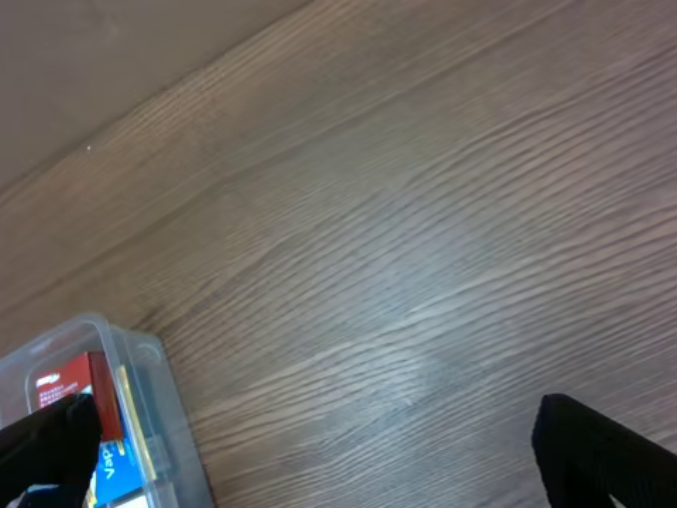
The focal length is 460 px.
Estimate how far from the lens point (340, 242) is.
Answer:
0.459 m
the depth at point (248, 185)?
Answer:
0.498 m
Taking point (663, 144) as the reference, how far behind it is point (333, 127) in depth?
Answer:
0.079 m
